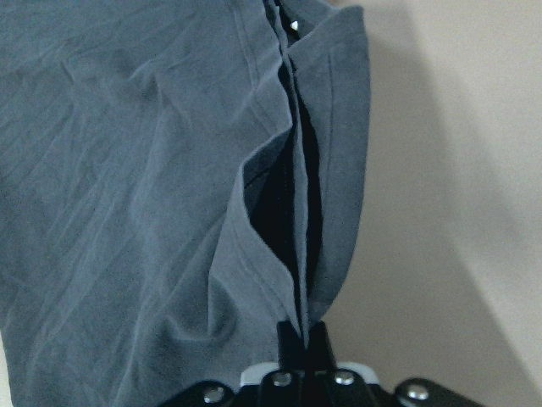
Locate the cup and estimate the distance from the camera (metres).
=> I don't see the cup anywhere in the frame.
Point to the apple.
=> I can't see the apple here.
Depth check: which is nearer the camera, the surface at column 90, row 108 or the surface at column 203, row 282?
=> the surface at column 203, row 282
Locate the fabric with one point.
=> column 128, row 170
